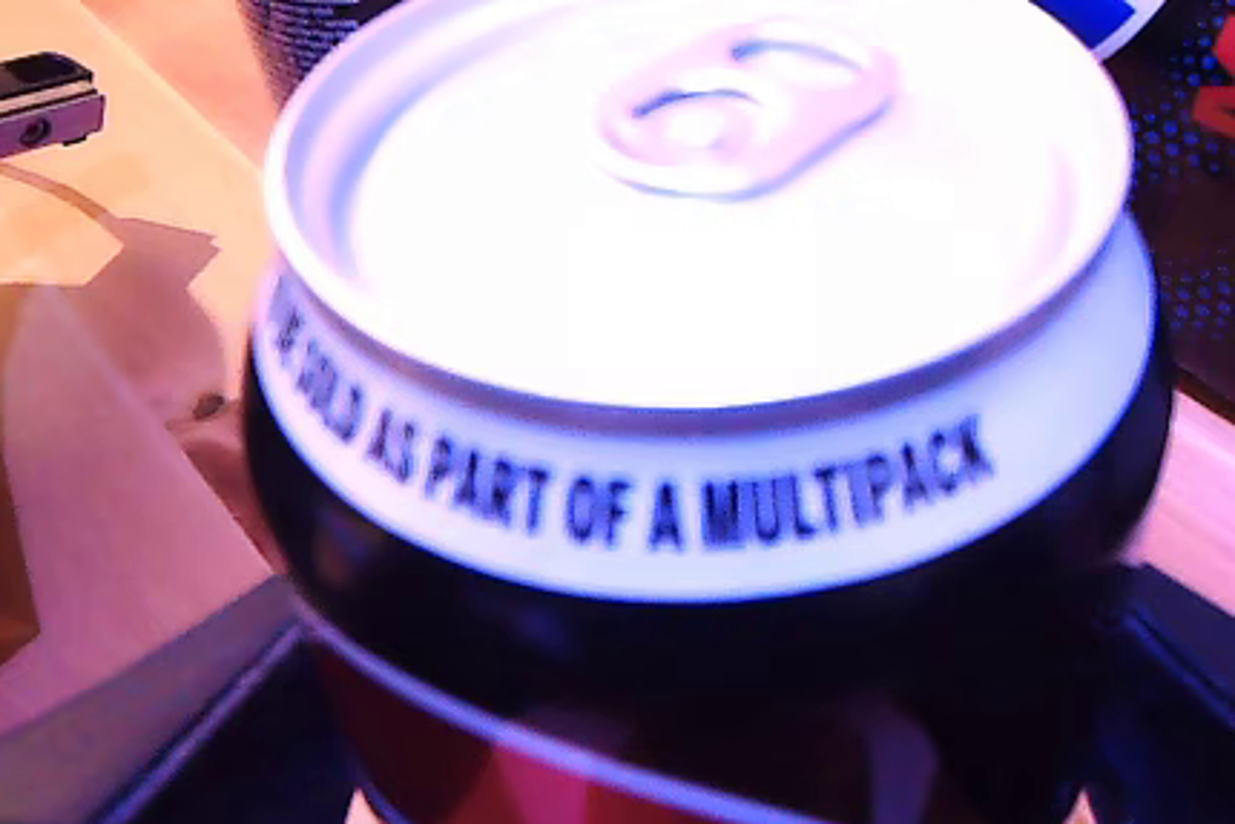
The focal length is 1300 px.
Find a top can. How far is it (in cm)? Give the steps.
Location: (673, 167)
Edge pixels: (268, 170), (1130, 170)
Size in the image = 1130 - 268 = 862 px
Physical size ~ 5.4 cm
Distance = focal length * physical size / size in the image = 1300 * 5.4 / 862 = 8.1 cm
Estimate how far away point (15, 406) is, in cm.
23.4
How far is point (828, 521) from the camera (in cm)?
6.9
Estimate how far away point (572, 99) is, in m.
0.093
